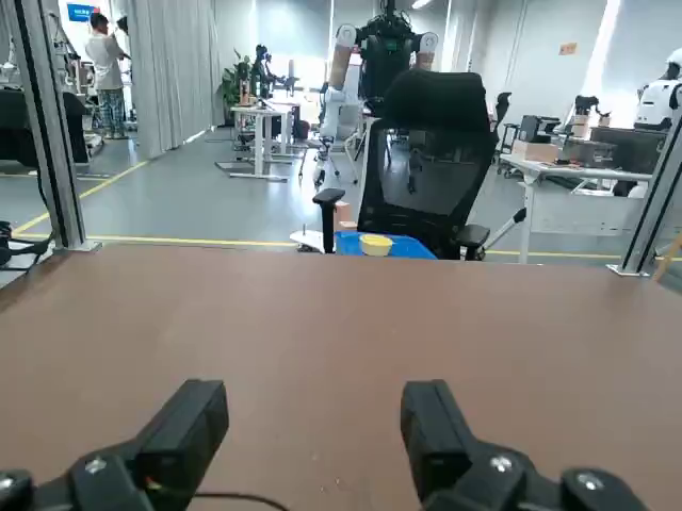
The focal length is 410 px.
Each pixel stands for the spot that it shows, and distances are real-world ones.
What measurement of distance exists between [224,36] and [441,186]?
204.04 inches

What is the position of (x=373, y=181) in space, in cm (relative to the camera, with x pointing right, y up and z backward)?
(11.7, 31.6, -165.9)

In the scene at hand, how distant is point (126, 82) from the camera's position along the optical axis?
5064mm

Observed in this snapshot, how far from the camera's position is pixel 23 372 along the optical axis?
459mm

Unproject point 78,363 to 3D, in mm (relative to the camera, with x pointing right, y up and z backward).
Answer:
(-312, -122, -480)

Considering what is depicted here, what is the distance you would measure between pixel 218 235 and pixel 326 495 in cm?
272.3

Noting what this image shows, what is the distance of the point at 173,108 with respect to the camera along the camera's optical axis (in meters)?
5.01

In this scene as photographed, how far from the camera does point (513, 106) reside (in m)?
5.31

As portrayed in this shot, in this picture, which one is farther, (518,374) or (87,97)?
(87,97)

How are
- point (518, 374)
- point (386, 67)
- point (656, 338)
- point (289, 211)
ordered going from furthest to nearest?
point (289, 211) > point (386, 67) > point (656, 338) > point (518, 374)

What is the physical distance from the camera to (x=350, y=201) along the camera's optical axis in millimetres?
3721

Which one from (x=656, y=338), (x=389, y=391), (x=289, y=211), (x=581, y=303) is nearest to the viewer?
(x=389, y=391)

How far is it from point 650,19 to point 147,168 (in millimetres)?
5554

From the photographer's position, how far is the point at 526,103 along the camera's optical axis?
5.20 metres

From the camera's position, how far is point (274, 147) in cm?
532.9

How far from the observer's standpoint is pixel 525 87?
5.17m

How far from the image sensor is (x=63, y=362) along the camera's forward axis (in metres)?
0.48

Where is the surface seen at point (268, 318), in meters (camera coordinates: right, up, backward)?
(-0.111, -0.086, -0.602)

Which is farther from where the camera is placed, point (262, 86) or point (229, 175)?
point (262, 86)

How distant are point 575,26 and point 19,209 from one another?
5.87 meters

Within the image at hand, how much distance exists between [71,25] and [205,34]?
4.955 ft

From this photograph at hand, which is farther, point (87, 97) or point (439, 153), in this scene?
point (87, 97)

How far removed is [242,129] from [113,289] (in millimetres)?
4992
